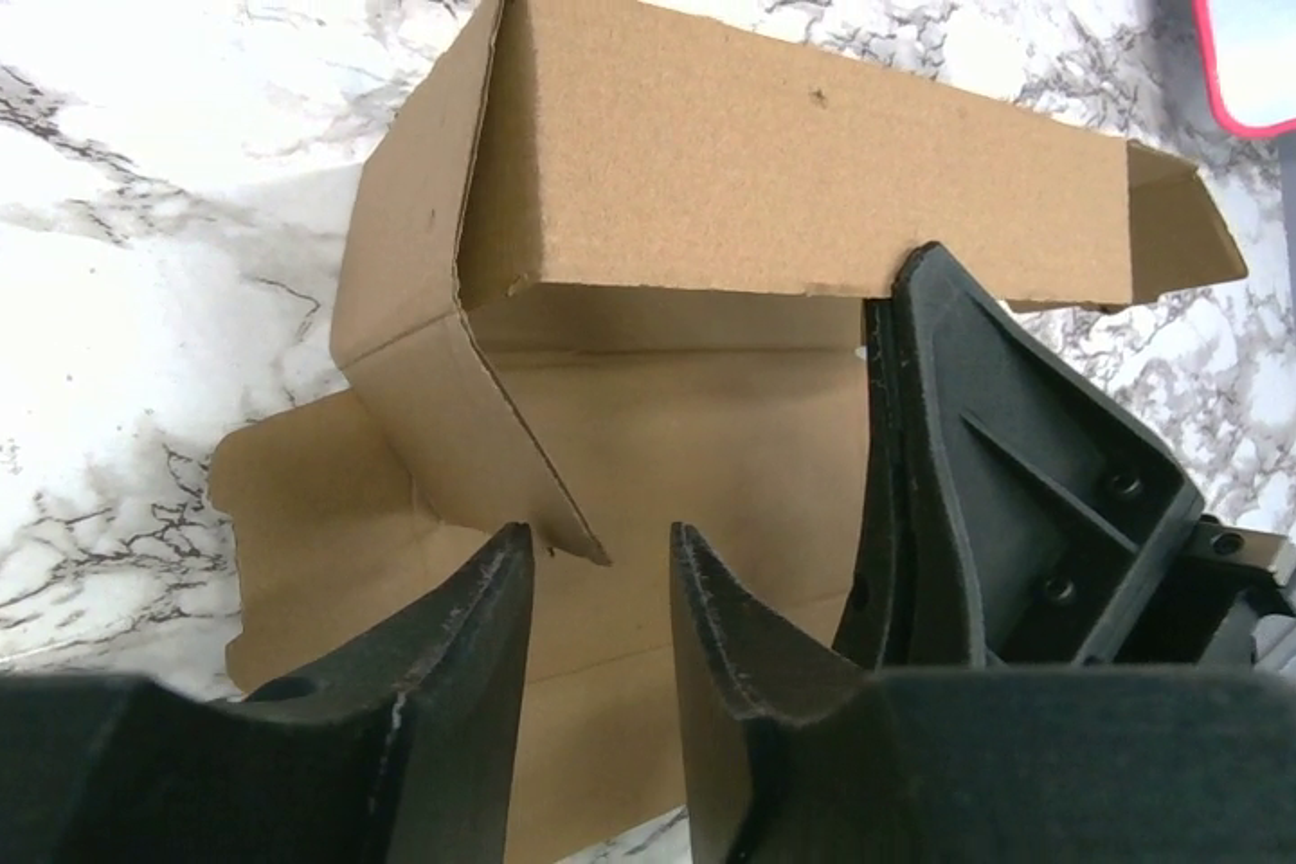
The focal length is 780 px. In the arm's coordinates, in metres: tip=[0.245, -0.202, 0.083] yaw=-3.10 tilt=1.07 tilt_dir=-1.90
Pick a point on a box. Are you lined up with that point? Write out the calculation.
Box: at (731, 164)
Where the gripper would land if lowered straight down: (459, 529)
Error right in the picture ≈ 0.011 m
Error up in the picture ≈ 0.068 m
Picture right, in the arm's axes = (cos(yaw), sin(yaw)) = (cos(-3.10), sin(-3.10)) = (-0.999, -0.042)
Picture up, in the arm's axes = (-sin(yaw), cos(yaw)) = (0.042, -0.999)
Move = error right × picture right + error up × picture up = 0.011 × (-0.999, -0.042) + 0.068 × (0.042, -0.999) = (-0.008, -0.068) m
Target = tip + move = (0.245, -0.202) + (-0.008, -0.068) = (0.237, -0.270) m
Distance to move = √((-0.008)² + (-0.068)²) = 0.068 m
Lined up (within 0.02 m)? 0.068 ≥ 0.02, so no
